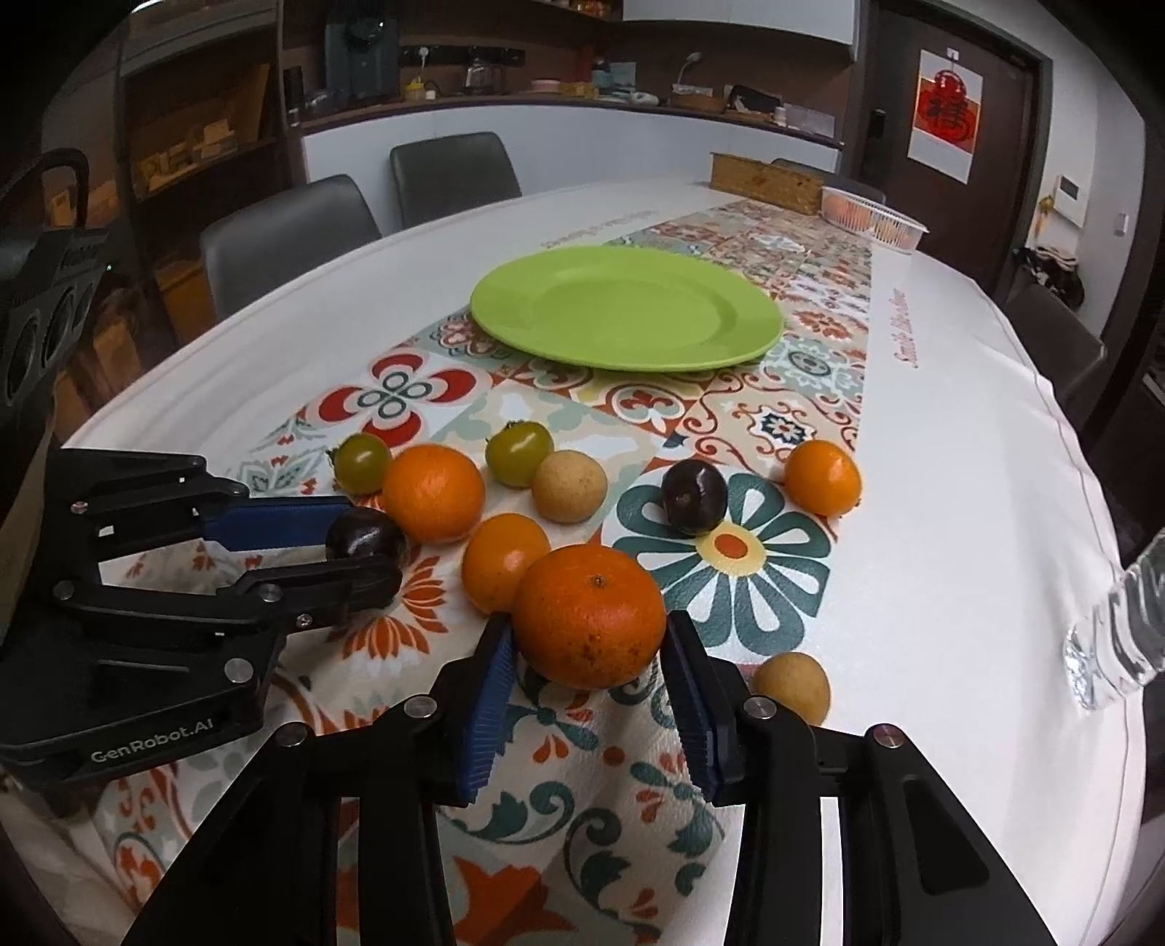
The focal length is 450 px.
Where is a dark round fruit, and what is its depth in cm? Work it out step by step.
Location: (693, 487)
Endpoints: (690, 459), (700, 534)
Apparent size = sqrt((700 - 690)^2 + (534 - 459)^2) = 76 px
True size ≈ 2.9 cm
Distance = focal length * true size / apparent size = 450 * 2.9 / 76 = 17.2 cm
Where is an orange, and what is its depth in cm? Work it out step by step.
Location: (588, 609)
Endpoints: (517, 593), (661, 641)
Apparent size = sqrt((661 - 517)^2 + (641 - 593)^2) = 152 px
True size ≈ 3.9 cm
Distance = focal length * true size / apparent size = 450 * 3.9 / 152 = 11.5 cm
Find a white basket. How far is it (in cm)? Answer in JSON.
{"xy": [843, 208], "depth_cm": 69.1}
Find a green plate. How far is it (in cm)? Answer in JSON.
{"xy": [596, 307], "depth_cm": 30.1}
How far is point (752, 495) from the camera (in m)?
0.19
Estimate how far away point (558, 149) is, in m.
1.21
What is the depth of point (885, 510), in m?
0.19
